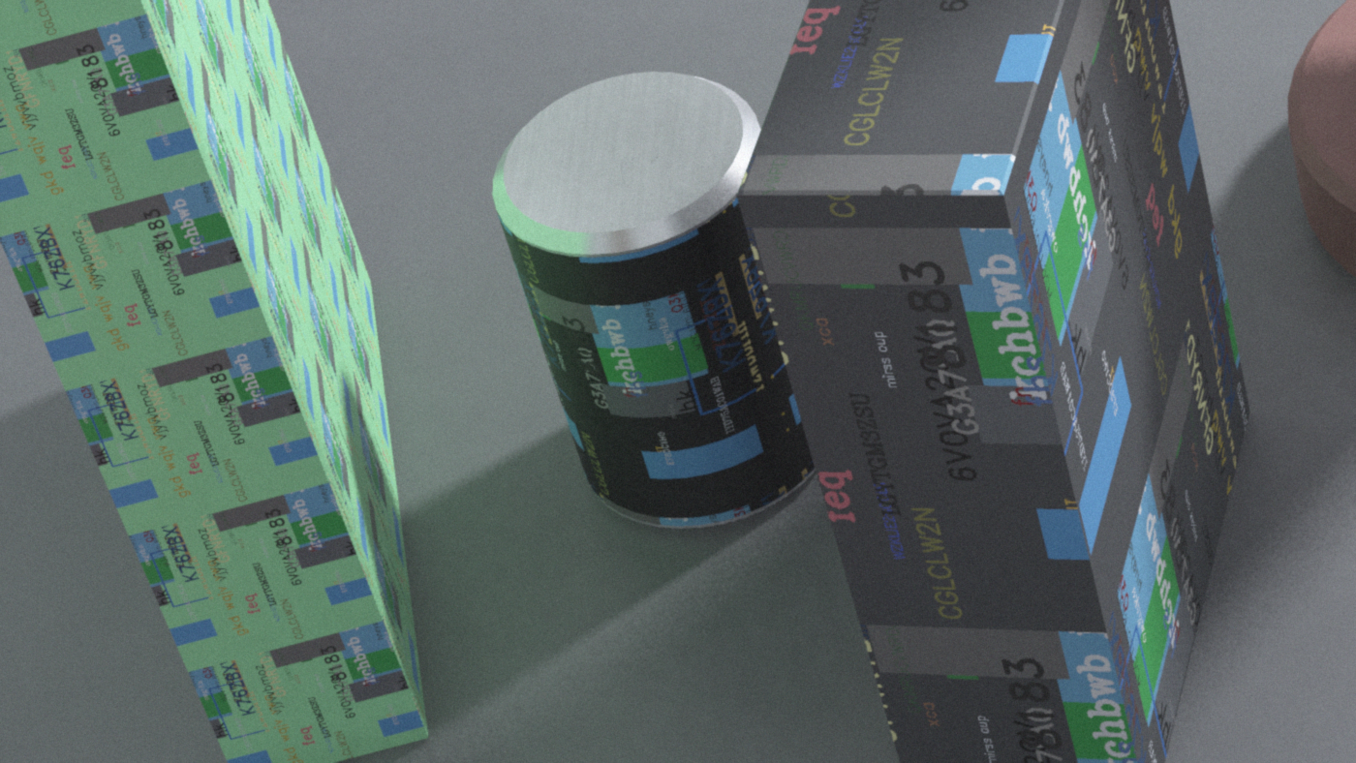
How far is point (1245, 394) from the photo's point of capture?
120.1 cm

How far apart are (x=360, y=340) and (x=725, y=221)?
15.7 centimetres

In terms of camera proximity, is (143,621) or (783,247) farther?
(143,621)

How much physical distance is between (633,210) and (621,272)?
17mm

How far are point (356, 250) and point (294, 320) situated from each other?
7.19 inches

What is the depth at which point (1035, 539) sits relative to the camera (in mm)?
1045

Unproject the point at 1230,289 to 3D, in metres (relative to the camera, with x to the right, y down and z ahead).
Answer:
(0.156, -0.026, 1.246)

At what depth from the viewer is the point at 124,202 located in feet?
3.470

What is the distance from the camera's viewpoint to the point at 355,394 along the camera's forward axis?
4.026 ft

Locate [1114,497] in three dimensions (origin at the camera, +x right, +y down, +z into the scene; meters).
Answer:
(0.106, 0.028, 1.067)

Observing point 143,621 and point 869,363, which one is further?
point 143,621

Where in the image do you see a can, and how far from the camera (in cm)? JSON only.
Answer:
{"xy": [654, 297], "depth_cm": 116.2}

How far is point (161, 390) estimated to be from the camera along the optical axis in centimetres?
109.7

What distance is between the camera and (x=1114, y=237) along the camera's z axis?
1.063m

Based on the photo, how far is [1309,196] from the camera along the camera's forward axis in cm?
123.8

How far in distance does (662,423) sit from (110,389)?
6.62 inches

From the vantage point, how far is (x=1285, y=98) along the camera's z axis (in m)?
1.302
